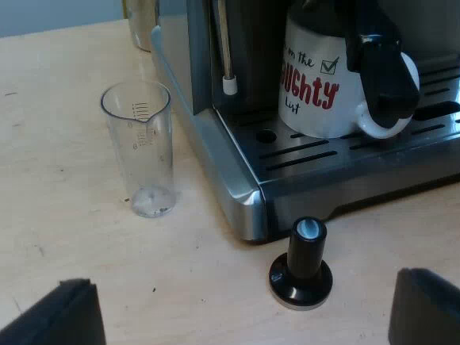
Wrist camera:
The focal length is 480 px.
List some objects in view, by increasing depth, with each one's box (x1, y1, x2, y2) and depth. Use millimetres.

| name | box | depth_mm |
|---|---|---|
| black portafilter | [335, 0, 420, 128] | 257 |
| black coffee tamper | [269, 217, 333, 310] | 362 |
| white mug | [278, 17, 420, 139] | 390 |
| clear plastic measuring cup | [101, 79, 175, 217] | 392 |

